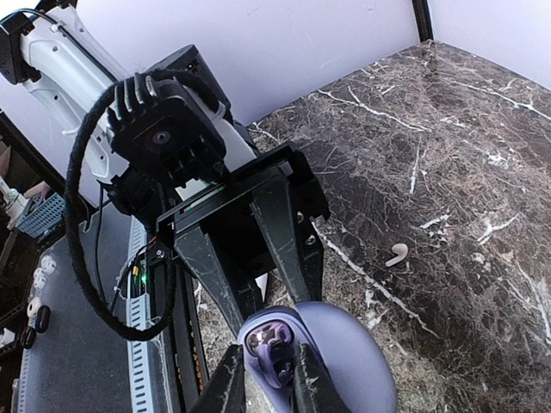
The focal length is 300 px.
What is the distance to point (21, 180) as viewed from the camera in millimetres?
879

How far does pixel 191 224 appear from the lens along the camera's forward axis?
156 mm

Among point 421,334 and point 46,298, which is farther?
point 46,298

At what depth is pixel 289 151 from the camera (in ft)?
0.546

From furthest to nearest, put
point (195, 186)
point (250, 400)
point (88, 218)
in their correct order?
point (88, 218)
point (195, 186)
point (250, 400)

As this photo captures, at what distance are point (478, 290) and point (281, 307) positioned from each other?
0.830 feet

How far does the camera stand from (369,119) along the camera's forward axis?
478mm

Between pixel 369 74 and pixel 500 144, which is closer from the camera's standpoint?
pixel 500 144

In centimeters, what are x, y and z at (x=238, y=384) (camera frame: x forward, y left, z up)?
(6.9, 0.8, -4.7)

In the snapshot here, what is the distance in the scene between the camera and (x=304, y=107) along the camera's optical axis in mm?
584

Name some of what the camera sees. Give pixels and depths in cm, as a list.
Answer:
- lavender earbud [269,344]: 9.6 cm

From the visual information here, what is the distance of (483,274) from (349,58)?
1.925 feet

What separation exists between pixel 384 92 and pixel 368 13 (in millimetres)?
251

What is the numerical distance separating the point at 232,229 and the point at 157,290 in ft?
1.039

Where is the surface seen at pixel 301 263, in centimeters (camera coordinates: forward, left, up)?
(13.0, -1.5, -2.5)

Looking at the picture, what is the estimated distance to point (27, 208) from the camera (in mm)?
779

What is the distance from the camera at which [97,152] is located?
358mm

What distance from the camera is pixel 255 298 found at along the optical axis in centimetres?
15.8
